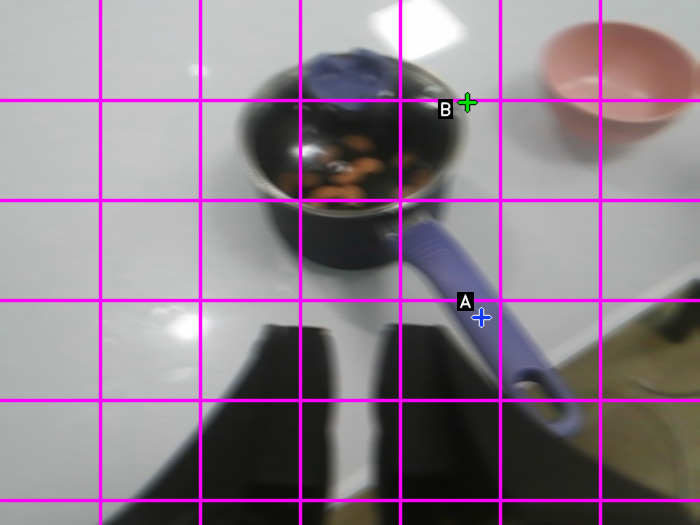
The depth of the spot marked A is 30.4 centimeters.
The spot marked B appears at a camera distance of 54.8 centimeters.
